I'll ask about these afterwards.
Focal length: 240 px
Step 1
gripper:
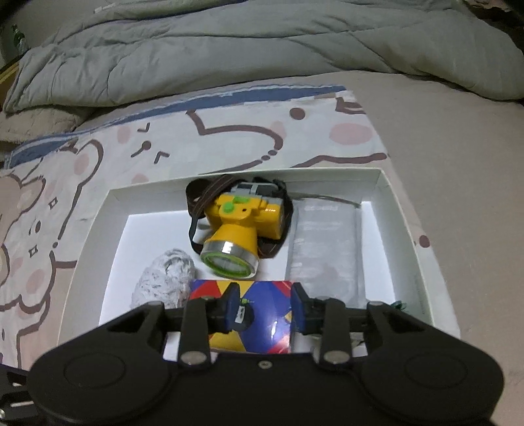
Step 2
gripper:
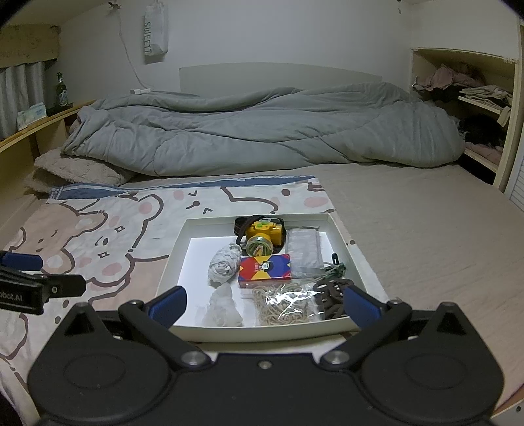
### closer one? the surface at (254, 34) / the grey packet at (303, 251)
grey packet at (303, 251)

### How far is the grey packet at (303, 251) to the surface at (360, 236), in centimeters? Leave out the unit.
17.8

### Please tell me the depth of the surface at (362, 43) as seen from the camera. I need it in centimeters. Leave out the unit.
104.6

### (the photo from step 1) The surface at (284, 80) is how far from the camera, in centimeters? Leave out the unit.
47.0

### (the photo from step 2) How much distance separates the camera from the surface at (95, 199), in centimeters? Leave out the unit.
66.2

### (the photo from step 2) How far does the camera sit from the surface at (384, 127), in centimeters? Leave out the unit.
89.1

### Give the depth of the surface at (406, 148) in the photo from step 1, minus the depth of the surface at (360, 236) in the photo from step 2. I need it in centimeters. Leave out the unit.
-21.8

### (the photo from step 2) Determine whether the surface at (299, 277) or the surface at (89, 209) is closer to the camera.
surface at (299, 277)

